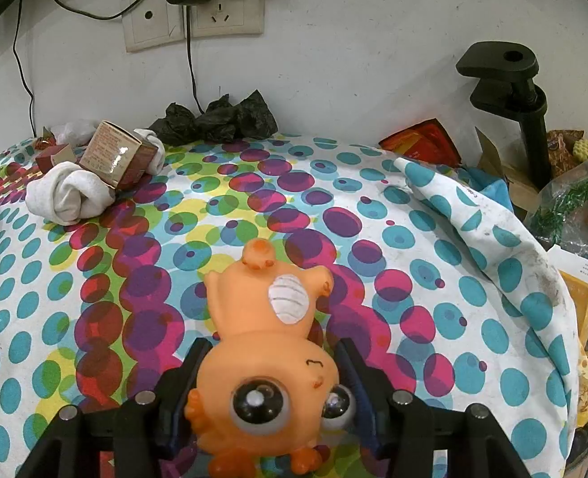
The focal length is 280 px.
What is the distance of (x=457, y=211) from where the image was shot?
163 mm

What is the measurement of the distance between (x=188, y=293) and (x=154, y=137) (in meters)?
0.171

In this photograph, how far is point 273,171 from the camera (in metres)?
0.232

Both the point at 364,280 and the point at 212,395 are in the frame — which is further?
the point at 364,280

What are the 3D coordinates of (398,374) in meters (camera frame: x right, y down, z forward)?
(0.052, 0.063, 0.114)

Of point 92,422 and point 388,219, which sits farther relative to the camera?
point 388,219

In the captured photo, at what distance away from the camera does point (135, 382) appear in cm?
10.1

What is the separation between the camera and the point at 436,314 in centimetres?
14.0

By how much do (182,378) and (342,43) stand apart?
11.41 inches

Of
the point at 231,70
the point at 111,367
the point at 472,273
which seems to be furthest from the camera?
the point at 231,70

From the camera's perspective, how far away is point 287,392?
0.066 m

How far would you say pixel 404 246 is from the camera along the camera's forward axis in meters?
0.176

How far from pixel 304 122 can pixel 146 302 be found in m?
0.241

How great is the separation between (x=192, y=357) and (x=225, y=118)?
0.765 feet

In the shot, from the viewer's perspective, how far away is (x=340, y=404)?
0.070 meters

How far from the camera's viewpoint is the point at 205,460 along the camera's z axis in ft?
0.265

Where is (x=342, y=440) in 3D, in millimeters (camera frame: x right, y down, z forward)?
(22, 83, 91)

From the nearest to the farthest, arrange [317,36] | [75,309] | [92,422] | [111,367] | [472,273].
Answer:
[92,422], [111,367], [75,309], [472,273], [317,36]

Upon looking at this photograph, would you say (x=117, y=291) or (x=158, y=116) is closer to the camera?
(x=117, y=291)

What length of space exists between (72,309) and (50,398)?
58 mm

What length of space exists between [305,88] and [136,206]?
0.658 feet

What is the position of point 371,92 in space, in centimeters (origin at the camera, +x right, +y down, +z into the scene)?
(8.1, -15.3, 24.8)

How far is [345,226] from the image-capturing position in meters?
0.186
